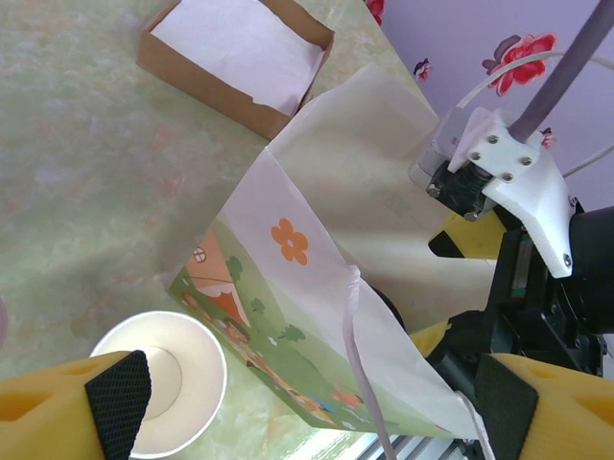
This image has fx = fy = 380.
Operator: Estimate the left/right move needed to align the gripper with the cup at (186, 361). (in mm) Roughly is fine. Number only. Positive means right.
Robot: -109
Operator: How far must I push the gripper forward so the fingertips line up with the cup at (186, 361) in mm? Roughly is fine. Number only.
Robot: 159
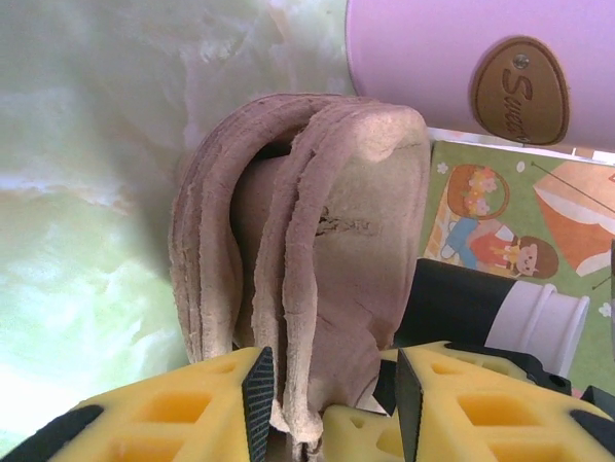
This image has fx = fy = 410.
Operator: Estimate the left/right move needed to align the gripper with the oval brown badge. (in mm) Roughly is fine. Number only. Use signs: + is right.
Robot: 75
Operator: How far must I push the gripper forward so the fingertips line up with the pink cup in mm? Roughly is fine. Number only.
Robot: 124
